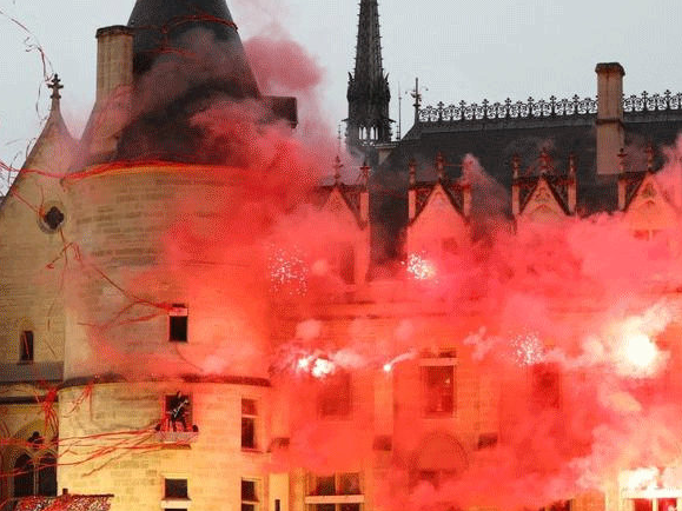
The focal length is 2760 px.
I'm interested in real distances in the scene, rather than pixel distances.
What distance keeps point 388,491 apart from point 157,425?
6.23 meters

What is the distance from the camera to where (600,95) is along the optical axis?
75312 mm

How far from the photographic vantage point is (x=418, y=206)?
72120mm

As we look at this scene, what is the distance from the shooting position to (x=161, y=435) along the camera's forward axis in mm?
68173

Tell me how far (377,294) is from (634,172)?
740 cm

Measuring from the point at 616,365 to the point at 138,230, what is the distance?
12.5m

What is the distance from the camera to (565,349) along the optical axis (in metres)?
69.9

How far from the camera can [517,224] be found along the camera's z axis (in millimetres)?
71066

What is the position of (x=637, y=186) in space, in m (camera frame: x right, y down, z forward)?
(7.61, -1.77, 70.58)

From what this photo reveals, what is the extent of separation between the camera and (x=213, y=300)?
69.2m

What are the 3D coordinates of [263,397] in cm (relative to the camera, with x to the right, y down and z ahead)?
(-197, 360, 7001)

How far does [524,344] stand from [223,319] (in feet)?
25.2

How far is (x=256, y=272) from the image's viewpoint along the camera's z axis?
230 ft

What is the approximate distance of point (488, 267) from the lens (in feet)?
232

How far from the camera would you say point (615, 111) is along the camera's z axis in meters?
75.0

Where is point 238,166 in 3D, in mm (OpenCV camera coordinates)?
(-2584, -2243, 69656)

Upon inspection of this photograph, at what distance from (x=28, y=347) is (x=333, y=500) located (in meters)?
9.70

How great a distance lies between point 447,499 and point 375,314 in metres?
5.12
